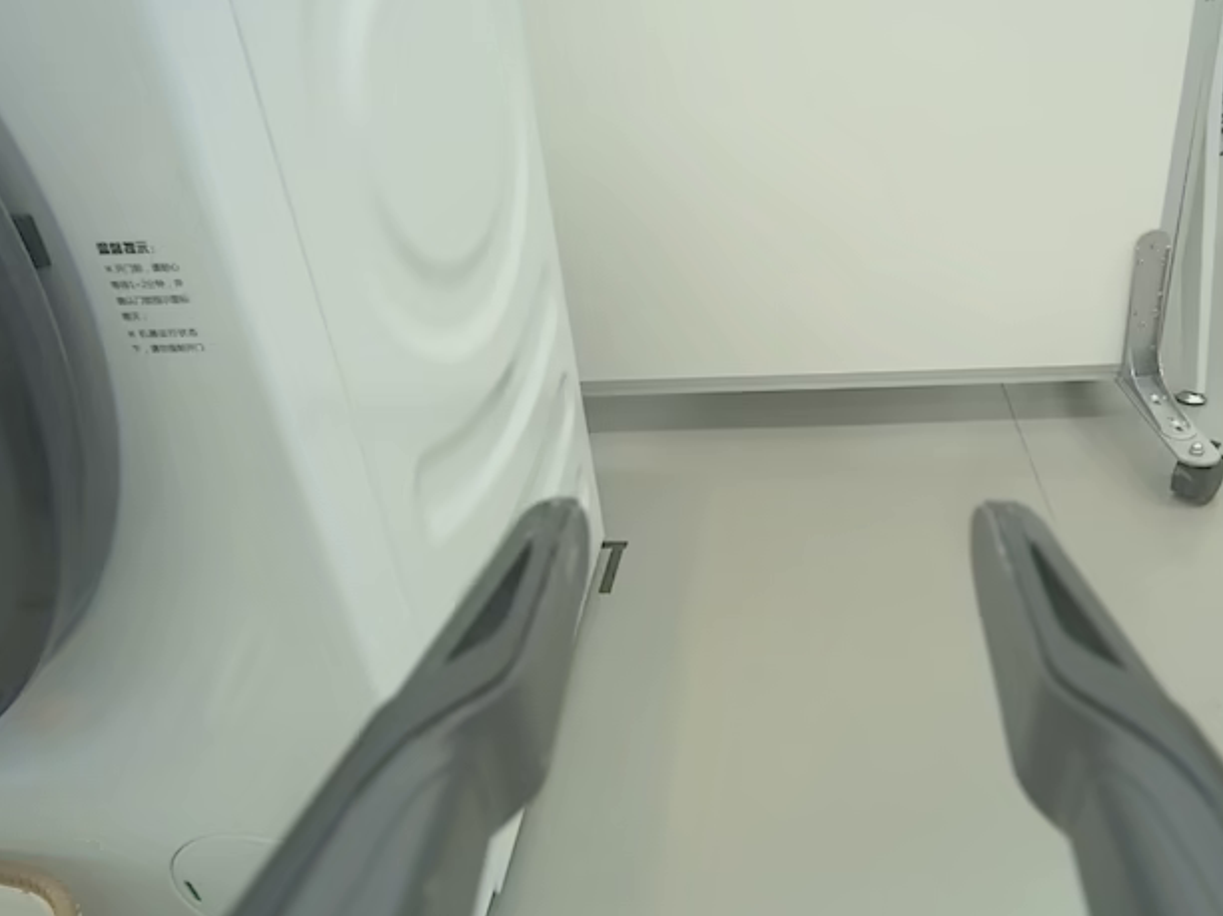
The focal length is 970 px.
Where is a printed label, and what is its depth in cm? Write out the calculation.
Position in the image: (144, 274)
Endpoints: (135, 240), (166, 356)
Span in pixels = sqrt((166 - 135)^2 + (356 - 240)^2) = 120 px
True span: about 4.3 cm
Distance from the camera = focal length * true span / span in pixels = 970 * 4.3 / 120 = 34.8 cm
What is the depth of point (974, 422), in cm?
114.7
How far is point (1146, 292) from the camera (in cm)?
101.4
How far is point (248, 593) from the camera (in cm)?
43.0
